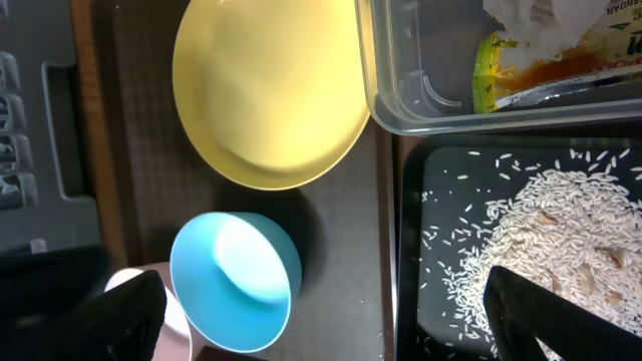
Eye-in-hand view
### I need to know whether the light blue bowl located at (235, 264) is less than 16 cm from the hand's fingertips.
No

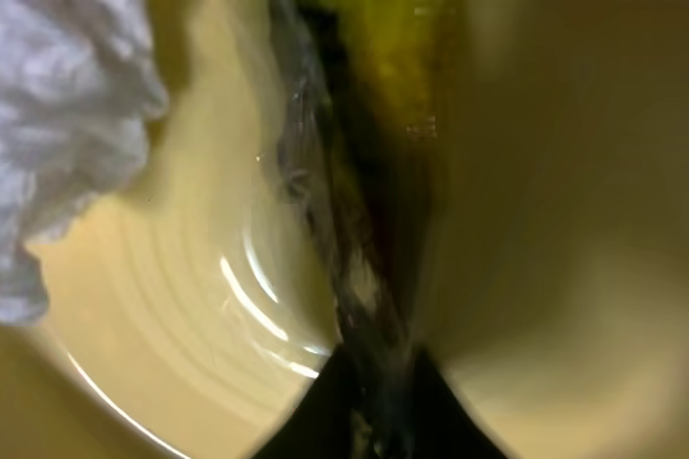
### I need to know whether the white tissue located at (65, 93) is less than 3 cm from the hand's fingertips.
No

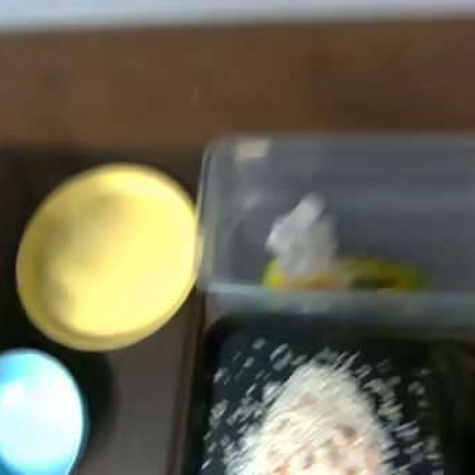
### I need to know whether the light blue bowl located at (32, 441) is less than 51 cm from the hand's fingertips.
Yes

